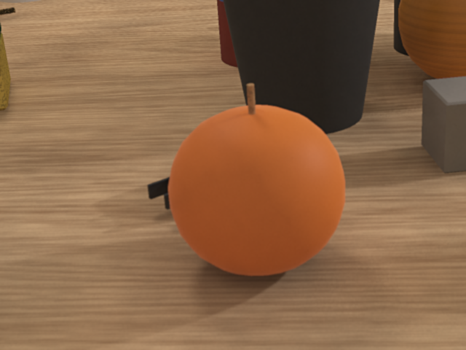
Is it more than 30 in from the camera to the point at (396, 28)?
No.

Can you tell how far the point at (181, 164) is from the camera? Roughly is fine.
That's 11 in.

distance from camera to the point at (277, 79)? Roughly is fine.
It's about 16 in away.

camera to the point at (20, 240) distance pls
Roughly is fine.
13 in from the camera.

what is the distance from camera to the point at (412, 24) minus the distance to the point at (164, 219)
Roughly is fine.
Around 4 in deeper.

What distance is the point at (357, 65) from the camera at? Roughly is fine.
The camera is 16 in from the point at (357, 65).

